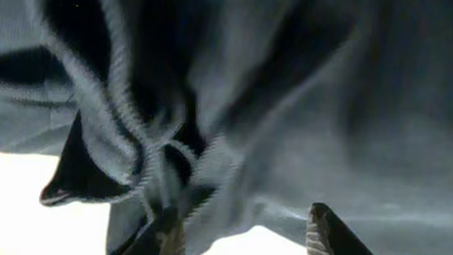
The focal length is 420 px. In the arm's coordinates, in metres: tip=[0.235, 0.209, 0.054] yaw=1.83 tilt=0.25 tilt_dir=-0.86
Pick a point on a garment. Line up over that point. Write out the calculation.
Garment: at (343, 30)
Spot straight below the gripper: (273, 134)
Offset right in the picture ~ 0.017 m
Offset up in the picture ~ 0.034 m
Picture right, in the arm's axes = (cos(yaw), sin(yaw)) = (cos(1.83), sin(1.83)) = (-0.256, 0.967)
Picture up, in the arm's axes = (-sin(yaw), cos(yaw)) = (-0.967, -0.256)
Move = offset right * picture right + offset up * picture up = 0.017 * (-0.256, 0.967) + 0.034 * (-0.967, -0.256) = (-0.037, 0.008) m
Goal = tip + move = (0.235, 0.209) + (-0.037, 0.008) = (0.198, 0.217) m
Distance to move = sqrt((-0.037)**2 + 0.008**2) = 0.038 m
Already lined up (within 0.02 m)? 0.038 >= 0.02, so no
